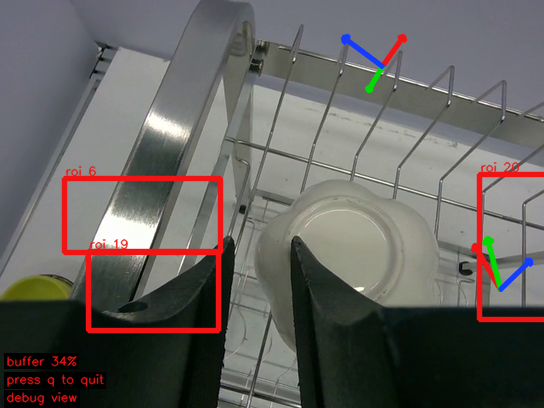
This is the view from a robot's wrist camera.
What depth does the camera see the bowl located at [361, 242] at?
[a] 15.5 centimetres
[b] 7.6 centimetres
a
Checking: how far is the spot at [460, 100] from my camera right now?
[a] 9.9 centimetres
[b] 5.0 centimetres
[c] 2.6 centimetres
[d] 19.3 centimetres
d
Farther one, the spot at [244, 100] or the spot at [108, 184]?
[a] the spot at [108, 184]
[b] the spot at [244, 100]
a
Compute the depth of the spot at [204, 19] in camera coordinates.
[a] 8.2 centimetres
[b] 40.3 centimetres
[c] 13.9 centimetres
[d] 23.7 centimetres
c
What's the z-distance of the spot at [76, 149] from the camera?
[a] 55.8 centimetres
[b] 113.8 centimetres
a
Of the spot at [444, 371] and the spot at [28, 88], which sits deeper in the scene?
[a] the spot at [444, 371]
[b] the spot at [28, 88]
b
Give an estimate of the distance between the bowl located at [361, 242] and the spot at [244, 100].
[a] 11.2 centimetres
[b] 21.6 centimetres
a
